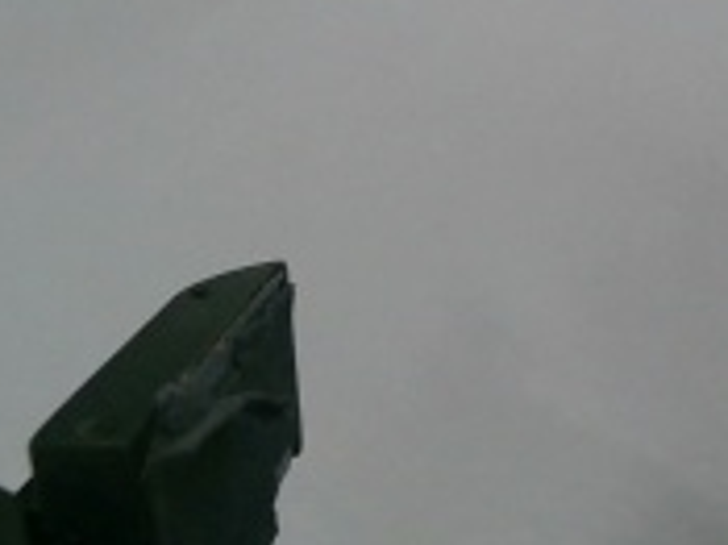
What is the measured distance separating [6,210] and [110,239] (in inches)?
1.33

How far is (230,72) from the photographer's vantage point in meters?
0.245

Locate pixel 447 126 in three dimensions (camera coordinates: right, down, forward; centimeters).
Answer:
(2.0, -3.4, 21.0)

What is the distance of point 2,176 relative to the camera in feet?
0.809

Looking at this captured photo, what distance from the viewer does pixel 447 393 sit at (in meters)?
0.168

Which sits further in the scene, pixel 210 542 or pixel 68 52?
pixel 68 52

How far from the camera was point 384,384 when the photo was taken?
0.569 feet

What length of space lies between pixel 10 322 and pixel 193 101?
7.0 centimetres

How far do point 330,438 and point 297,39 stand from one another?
12.0cm

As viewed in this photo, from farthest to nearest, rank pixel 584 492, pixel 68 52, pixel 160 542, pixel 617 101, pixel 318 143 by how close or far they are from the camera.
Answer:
1. pixel 68 52
2. pixel 318 143
3. pixel 617 101
4. pixel 584 492
5. pixel 160 542

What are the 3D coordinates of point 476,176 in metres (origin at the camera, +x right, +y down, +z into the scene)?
(0.025, -0.021, 0.197)

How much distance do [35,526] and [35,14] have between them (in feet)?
0.812

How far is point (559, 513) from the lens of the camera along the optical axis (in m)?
0.147

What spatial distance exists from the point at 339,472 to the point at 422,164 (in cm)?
7.4

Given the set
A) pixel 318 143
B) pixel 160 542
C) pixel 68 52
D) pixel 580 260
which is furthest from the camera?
pixel 68 52

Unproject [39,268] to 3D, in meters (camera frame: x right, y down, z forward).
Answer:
(-0.072, -0.001, 0.221)

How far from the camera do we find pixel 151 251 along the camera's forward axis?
0.702 ft

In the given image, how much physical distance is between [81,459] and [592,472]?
10.1 centimetres

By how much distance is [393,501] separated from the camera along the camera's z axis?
0.520 feet

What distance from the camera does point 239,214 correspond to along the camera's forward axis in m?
0.213

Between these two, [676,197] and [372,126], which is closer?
[676,197]

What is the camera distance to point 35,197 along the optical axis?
23.8 cm

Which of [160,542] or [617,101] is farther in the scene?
[617,101]
